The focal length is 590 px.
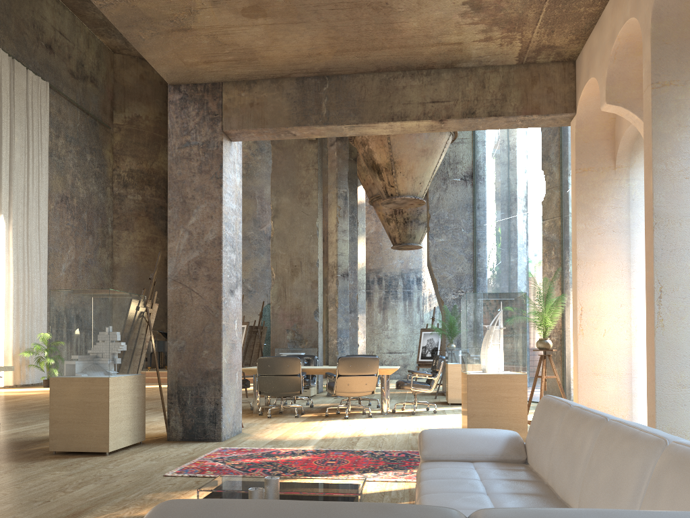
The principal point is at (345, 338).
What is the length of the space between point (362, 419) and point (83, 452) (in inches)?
148

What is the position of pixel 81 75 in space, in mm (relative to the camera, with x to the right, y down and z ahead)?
(-8473, -8447, 19019)

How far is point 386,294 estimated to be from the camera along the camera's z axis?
1954 centimetres

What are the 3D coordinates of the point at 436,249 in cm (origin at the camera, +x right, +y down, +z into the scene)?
(193, -189, 1245)

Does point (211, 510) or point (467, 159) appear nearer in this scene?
point (211, 510)

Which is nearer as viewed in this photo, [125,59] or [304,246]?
[304,246]

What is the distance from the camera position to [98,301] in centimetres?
4281

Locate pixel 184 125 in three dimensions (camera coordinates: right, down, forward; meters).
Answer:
(-1.74, -2.30, 6.40)

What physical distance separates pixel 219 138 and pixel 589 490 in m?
5.53

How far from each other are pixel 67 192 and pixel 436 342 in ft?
40.1

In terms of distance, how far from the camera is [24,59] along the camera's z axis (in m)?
16.3

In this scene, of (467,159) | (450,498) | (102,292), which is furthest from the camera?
(102,292)

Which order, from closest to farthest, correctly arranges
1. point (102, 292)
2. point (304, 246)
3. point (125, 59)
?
point (304, 246), point (125, 59), point (102, 292)

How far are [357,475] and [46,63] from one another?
1792 centimetres

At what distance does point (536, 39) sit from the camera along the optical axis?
551cm

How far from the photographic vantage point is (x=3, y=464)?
507 centimetres

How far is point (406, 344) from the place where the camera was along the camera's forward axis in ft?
64.1

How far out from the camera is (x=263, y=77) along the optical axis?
627 cm

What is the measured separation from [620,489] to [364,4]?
180 inches

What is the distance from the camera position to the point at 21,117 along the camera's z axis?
15867 mm

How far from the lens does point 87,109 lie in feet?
63.7

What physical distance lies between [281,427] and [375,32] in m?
4.52
